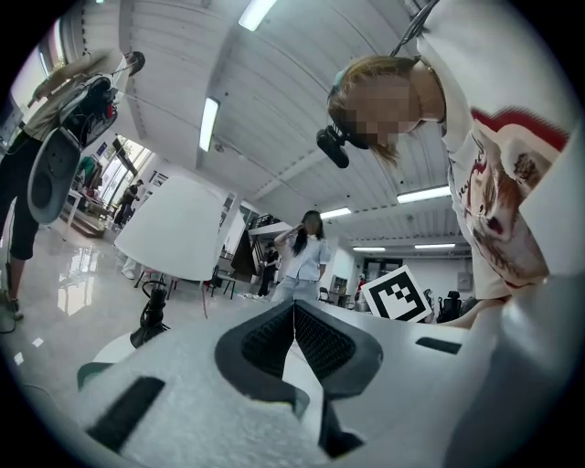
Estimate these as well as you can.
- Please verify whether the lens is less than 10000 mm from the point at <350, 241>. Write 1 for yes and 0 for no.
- 1
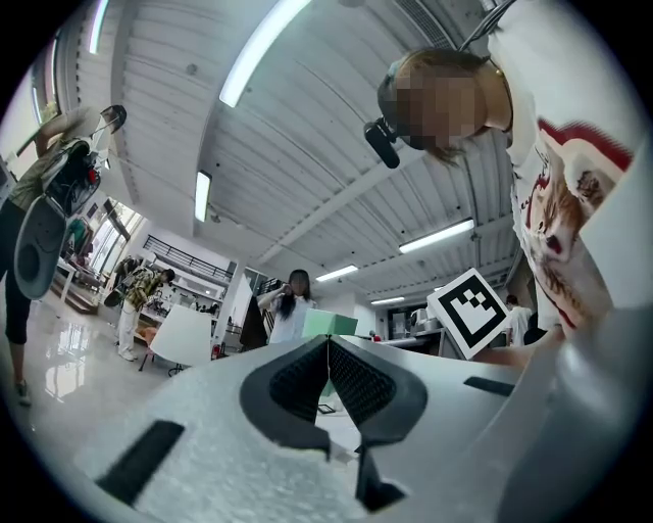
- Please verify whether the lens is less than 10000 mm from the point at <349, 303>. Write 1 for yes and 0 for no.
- 1
